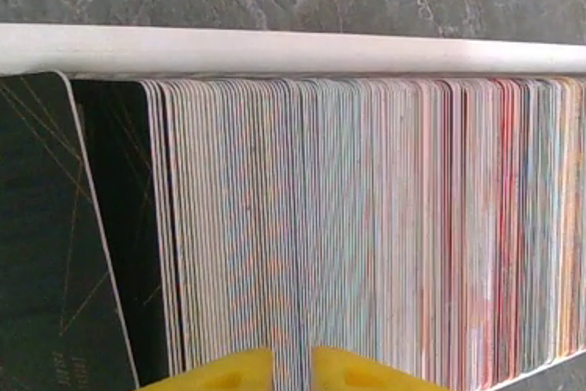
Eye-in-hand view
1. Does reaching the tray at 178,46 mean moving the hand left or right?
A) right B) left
B
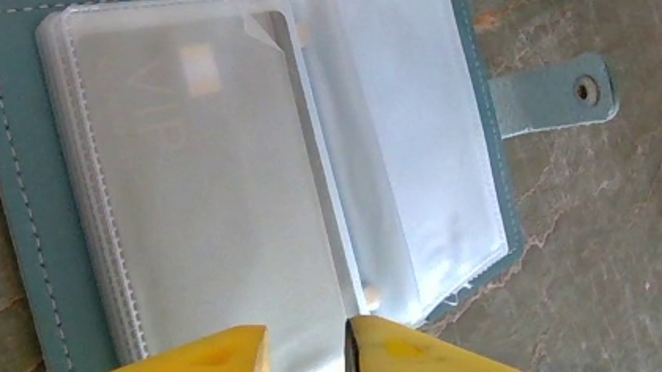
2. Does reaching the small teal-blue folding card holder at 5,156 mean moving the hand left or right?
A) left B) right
A
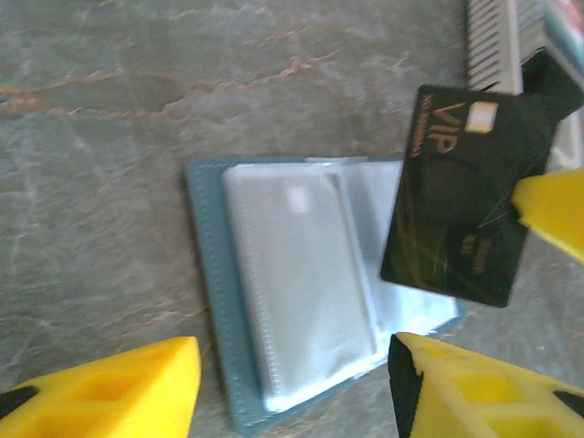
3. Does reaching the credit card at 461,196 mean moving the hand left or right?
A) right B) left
A
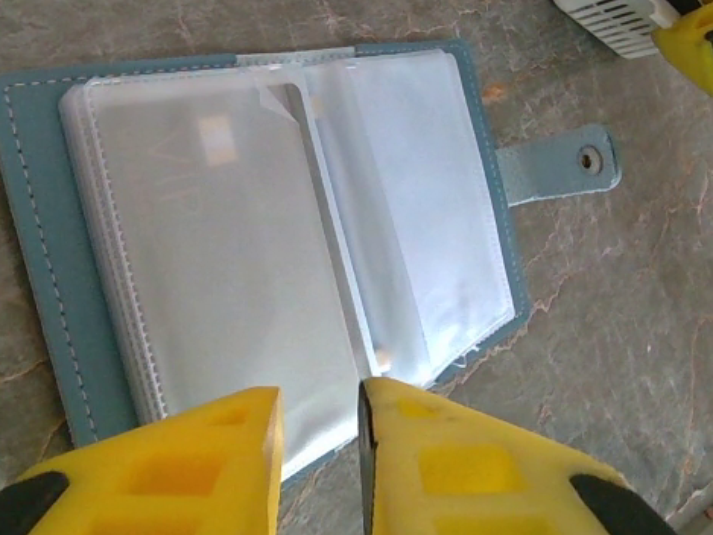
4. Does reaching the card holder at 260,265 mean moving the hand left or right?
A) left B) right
A
